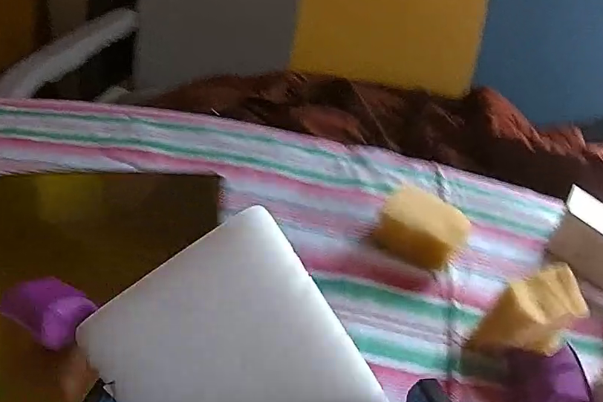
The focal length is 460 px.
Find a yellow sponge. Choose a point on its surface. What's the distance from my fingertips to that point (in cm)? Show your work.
Where the fingertips would meet: at (269, 384), depth ≈ 12.9 cm
Yellow sponge: at (418, 227), depth ≈ 32.2 cm
Forward = object depth − fingertip depth = 32.2 − 12.9 = 19.3 cm
Right of the fingertips ≈ 11.1 cm
Down from the fingertips ≈ -5.9 cm
Straight-line distance = √(forward² + right² + down²) = √(19.3² + 11.1² + (-5.9)²) = 23.0 cm
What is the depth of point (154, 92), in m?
1.01
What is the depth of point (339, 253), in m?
0.34
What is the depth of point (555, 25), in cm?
72.0
